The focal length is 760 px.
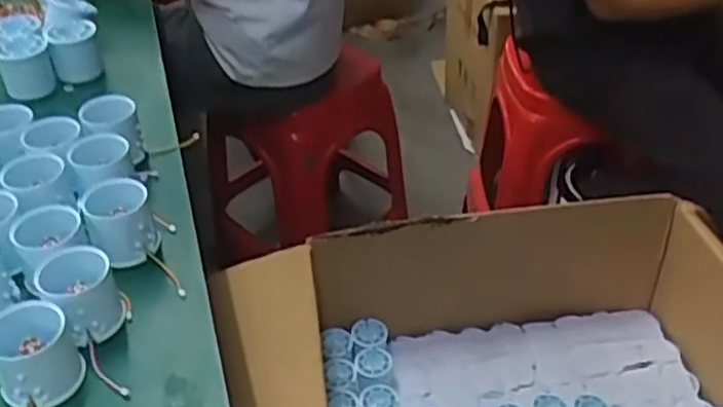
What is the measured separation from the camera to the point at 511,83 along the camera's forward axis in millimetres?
1585

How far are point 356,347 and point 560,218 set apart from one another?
37.0 cm

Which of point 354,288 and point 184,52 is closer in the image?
point 354,288

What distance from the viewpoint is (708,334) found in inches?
51.00

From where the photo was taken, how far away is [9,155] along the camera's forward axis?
70.5 centimetres

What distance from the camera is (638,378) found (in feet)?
3.844

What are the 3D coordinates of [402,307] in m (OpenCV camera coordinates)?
(0.066, 0.171, 1.236)

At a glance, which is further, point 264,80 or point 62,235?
point 264,80

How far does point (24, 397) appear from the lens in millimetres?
502

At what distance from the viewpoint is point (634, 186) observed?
1146 millimetres

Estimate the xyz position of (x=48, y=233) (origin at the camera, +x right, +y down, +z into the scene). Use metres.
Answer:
(-0.251, 0.024, 0.606)

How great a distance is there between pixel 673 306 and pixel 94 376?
103.0 centimetres

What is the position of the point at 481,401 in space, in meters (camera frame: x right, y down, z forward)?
(0.183, 0.303, 1.157)

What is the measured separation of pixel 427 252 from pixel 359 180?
84.0 centimetres

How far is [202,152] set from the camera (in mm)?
1705

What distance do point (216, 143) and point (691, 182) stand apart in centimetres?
102.2

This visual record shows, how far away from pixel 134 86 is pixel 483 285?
617 mm

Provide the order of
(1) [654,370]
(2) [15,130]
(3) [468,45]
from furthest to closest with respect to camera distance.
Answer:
(3) [468,45] → (1) [654,370] → (2) [15,130]

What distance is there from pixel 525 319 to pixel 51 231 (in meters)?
0.894

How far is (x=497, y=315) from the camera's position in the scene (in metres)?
1.279

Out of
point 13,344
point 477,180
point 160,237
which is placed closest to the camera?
point 13,344

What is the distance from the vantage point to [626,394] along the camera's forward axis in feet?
3.800

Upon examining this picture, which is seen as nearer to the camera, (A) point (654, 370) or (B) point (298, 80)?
(A) point (654, 370)
